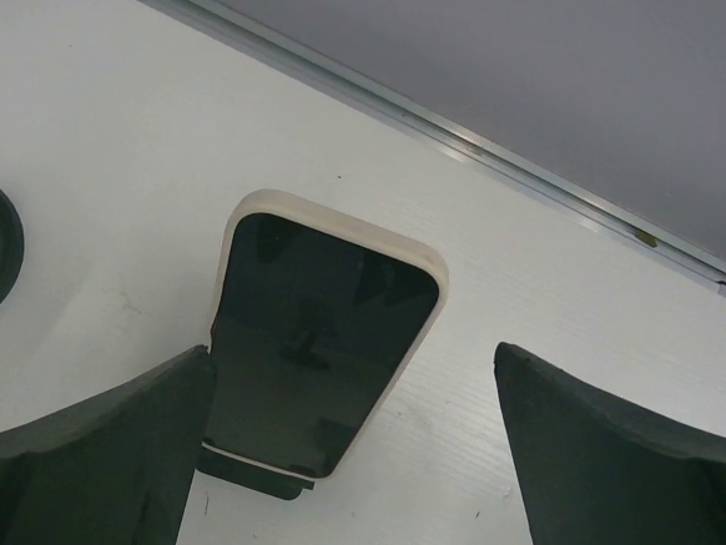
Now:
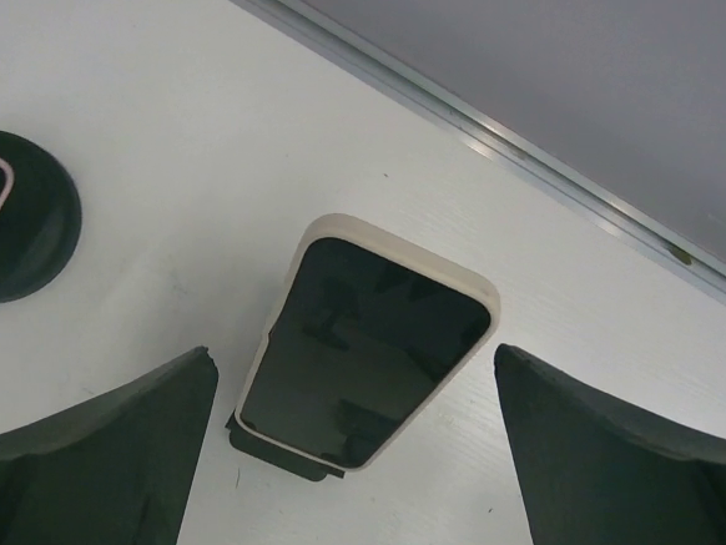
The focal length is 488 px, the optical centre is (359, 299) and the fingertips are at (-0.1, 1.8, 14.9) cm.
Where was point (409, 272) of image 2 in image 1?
[350, 247]
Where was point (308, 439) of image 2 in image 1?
[275, 454]
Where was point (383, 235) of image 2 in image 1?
[317, 208]
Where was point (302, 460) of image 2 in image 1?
[269, 475]
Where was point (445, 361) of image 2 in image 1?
[401, 348]
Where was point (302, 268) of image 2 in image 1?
[235, 251]
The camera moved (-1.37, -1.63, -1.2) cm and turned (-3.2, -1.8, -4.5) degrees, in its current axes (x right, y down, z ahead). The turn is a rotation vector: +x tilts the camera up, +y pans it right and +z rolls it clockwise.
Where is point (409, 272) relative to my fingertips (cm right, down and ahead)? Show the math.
In image 1: (350, 247)
Lens distortion: small
Corrected for the turn = (350, 247) rotated by (3.2, 1.8, 4.5) degrees = (371, 219)
Shift in y = 219 − 272 = -53 px
Pixels from centre = 219 − 299 = -80 px
Depth = (focal length × move down − pixels from centre × move ahead) / shift = (488 × (-1.63) − (-80) × (-1.2)) / (-53) = (-795.44 − 96) / (-53) = -891.44 / (-53) = 16.8 cm
Right of the camera = (x − centre x) × depth / focal length = (409 − 359) × 16.8 / 488 = 1.7 cm
Down from the camera = (y − centre y) × depth / focal length = (272 − 299) × 16.8 / 488 = -0.9 cm
Offset = (right, down, depth) − fingertips = (1.7, -0.9, 16.8) − (-0.1, 1.8, 14.9) = (1.8, -2.7, 1.9) cm
Between the fingers? no
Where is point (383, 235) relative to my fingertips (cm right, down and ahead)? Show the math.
In image 1: (317, 208)
Lens distortion: small
Corrected for the turn = (317, 208) rotated by (3.2, 1.8, 4.5) degrees = (340, 177)
Shift in y = 177 − 235 = -58 px
Pixels from centre = 177 − 299 = -122 px
Depth = (focal length × move down − pixels from centre × move ahead) / shift = (488 × (-1.63) − (-122) × (-1.2)) / (-58) = (-795.44 − 146.4) / (-58) = -941.84 / (-58) = 16.2 cm
Right of the camera = (x − centre x) × depth / focal length = (383 − 359) × 16.2 / 488 = 0.8 cm
Down from the camera = (y − centre y) × depth / focal length = (235 − 299) × 16.2 / 488 = -2.1 cm
Offset = (right, down, depth) − fingertips = (0.8, -2.1, 16.2) − (-0.1, 1.8, 14.9) = (0.9, -3.9, 1.3) cm
Between the fingers? no
